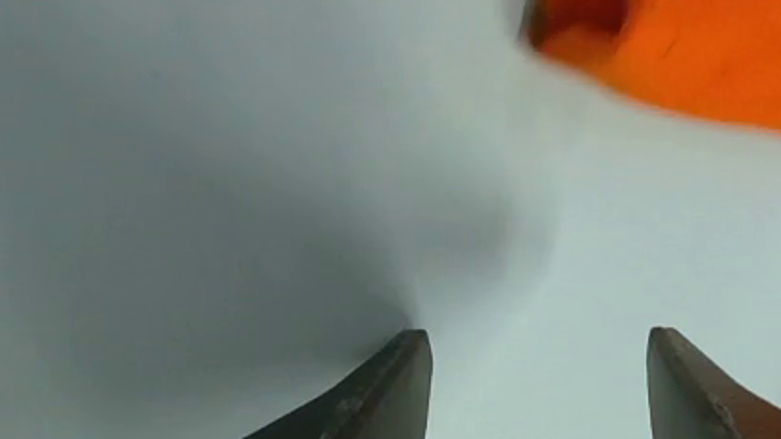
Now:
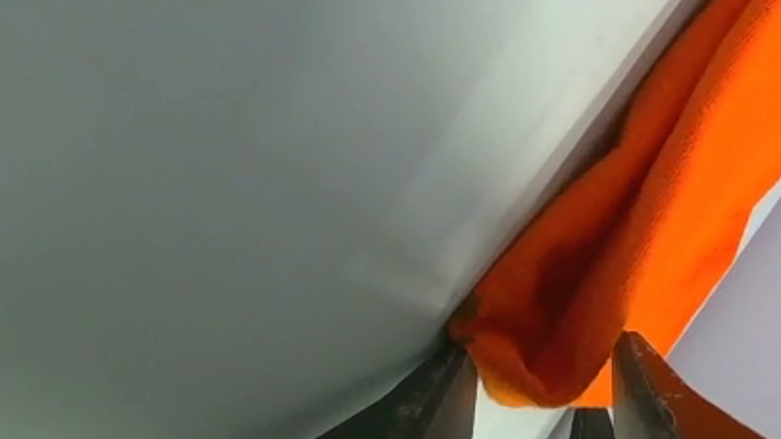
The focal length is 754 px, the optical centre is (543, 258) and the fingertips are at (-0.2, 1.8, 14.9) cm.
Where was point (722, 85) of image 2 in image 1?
out of view
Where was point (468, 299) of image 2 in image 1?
[536, 2]
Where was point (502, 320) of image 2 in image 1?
[573, 12]
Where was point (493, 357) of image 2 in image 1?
[586, 47]
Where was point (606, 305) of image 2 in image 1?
out of view
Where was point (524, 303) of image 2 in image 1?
out of view
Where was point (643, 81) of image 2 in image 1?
out of view
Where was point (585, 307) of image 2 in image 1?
out of view
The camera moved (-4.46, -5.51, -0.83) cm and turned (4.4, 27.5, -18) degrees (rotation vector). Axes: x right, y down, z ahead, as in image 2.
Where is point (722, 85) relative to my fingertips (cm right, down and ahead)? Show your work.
In image 1: out of view, so can't triangulate
Depth by eye ≈ 14.6 cm
Right of the camera = (x − centre x) × depth ÷ focal length = (722 − 543) × 14.6 ÷ 754 = 3.5 cm
Down from the camera = (y − centre y) × depth ÷ focal length = (85 − 258) × 14.6 ÷ 754 = -3.3 cm
From the fingertips = (right, down, depth) − fingertips = (3.5, -3.3, 14.6) − (-0.2, 1.8, 14.9) = (3.7, -5.1, -0.3) cm
Between the fingers? no
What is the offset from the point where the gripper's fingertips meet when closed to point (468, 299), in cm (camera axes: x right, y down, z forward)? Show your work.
In image 1: (536, 2)
Lens distortion: small
Corrected for the turn = (536, 2) rotated by (-4.4, -27.5, 18) degrees = (236, -6)
Disparity in y = -6 − 299 = -305 px
Pixels from centre = -6 − 258 = -264 px
Depth = (focal length × move down − pixels from centre × move ahead) ÷ disparity = (754 × (-5.51) − (-264) × (-0.83)) ÷ (-305) = (-4154.54 − 219.12) ÷ (-305) = -4373.66 ÷ (-305) = 14.3 cm
Right of the camera = (x − centre x) × depth ÷ focal length = (468 − 543) × 14.3 ÷ 754 = -1.4 cm
Down from the camera = (y − centre y) × depth ÷ focal length = (299 − 258) × 14.3 ÷ 754 = 0.8 cm
From the fingertips = (right, down, depth) − fingertips = (-1.4, 0.8, 14.3) − (-0.2, 1.8, 14.9) = (-1.2, -1.0, -0.6) cm
Between the fingers? maybe
